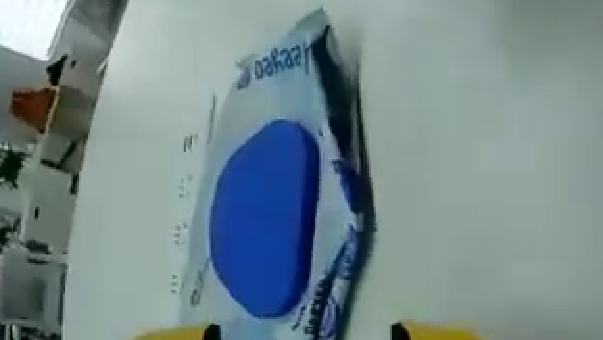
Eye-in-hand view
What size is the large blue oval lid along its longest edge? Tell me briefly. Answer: Somewhere around 0.110 meters.
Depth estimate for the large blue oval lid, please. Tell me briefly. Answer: 0.219 meters from the camera.
